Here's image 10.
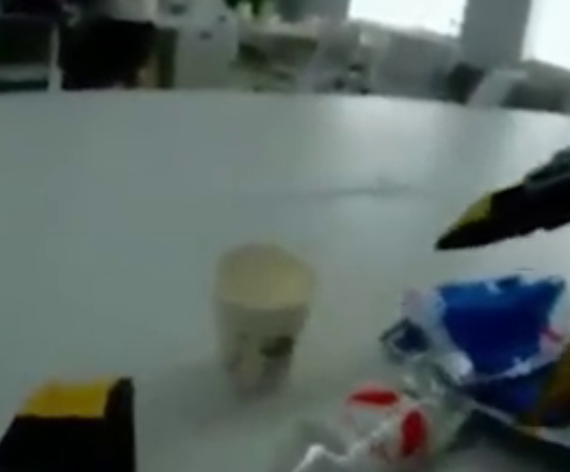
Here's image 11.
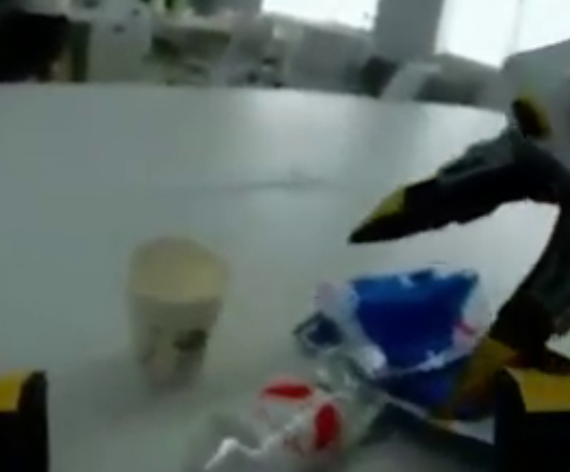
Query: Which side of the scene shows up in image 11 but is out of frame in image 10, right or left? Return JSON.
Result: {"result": "right"}
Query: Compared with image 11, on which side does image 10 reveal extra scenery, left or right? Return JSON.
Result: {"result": "left"}
